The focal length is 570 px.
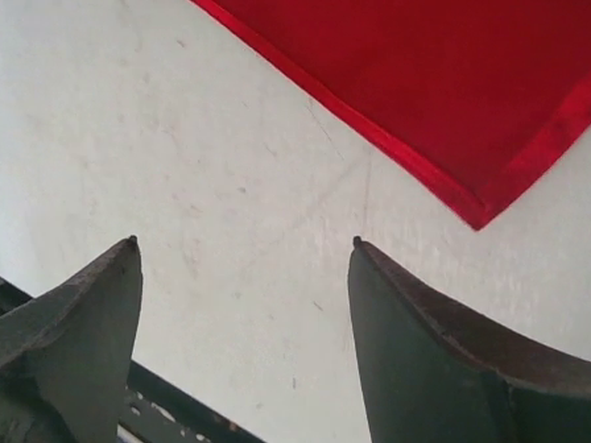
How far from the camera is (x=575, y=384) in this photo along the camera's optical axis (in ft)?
0.217

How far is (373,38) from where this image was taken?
24.7cm

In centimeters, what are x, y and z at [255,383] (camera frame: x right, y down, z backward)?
(-2.6, 10.1, -36.3)

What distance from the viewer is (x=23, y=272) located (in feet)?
1.636

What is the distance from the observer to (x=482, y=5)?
8.62 inches

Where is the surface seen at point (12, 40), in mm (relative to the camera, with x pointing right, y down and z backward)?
(-213, -136, -403)

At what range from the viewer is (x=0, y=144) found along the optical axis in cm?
45.6

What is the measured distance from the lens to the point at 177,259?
0.369m

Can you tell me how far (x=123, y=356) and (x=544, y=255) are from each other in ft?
0.587

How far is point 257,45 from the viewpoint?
0.281m

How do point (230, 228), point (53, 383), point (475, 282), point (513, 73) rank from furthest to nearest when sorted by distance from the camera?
1. point (230, 228)
2. point (475, 282)
3. point (513, 73)
4. point (53, 383)

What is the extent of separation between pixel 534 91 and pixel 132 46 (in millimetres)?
229

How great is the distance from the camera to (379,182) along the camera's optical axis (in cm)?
27.0

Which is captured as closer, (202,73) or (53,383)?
(53,383)

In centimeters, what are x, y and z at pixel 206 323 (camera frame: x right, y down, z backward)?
(-5.9, 6.6, -37.3)

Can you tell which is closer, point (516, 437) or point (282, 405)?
point (516, 437)

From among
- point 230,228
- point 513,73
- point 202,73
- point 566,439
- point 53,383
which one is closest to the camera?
point 566,439

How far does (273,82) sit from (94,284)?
199 mm

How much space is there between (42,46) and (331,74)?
0.780 feet

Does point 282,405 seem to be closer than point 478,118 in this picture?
No

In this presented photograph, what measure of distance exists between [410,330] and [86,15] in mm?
332

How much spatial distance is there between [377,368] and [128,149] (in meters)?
0.285

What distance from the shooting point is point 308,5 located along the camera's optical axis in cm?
25.9
